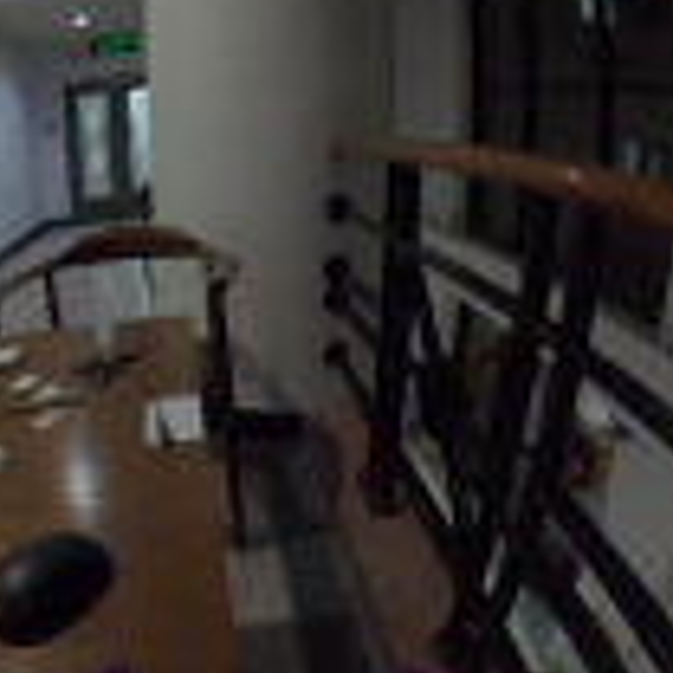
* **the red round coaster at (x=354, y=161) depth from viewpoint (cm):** not in frame
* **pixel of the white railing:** not visible
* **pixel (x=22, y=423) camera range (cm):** 57
